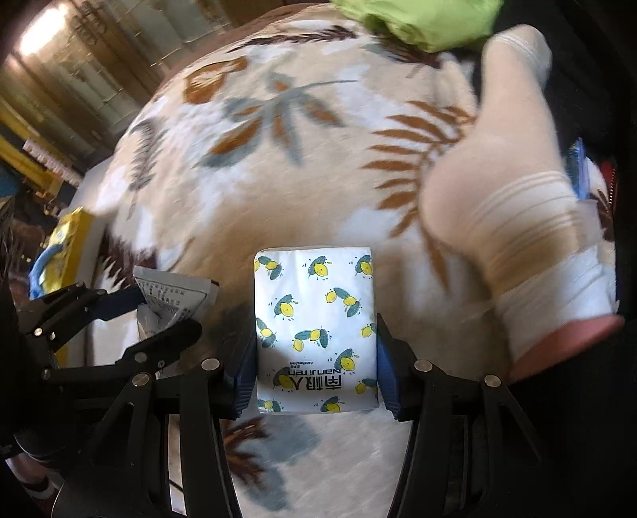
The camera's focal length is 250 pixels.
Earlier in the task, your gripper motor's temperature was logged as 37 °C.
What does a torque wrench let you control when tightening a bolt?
It lets you control how much turning force is applied to the bolt.
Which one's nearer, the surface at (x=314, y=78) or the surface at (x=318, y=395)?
The surface at (x=318, y=395) sits closer.
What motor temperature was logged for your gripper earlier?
37 °C.
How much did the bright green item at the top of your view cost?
I can't tell its price.
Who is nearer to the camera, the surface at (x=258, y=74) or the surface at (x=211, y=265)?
The surface at (x=211, y=265) is nearer.
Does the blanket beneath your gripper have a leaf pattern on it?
Yes, the blanket is decorated with leaves.
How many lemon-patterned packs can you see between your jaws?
Just one.
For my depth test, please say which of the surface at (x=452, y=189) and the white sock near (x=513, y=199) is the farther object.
My answer is the surface at (x=452, y=189).
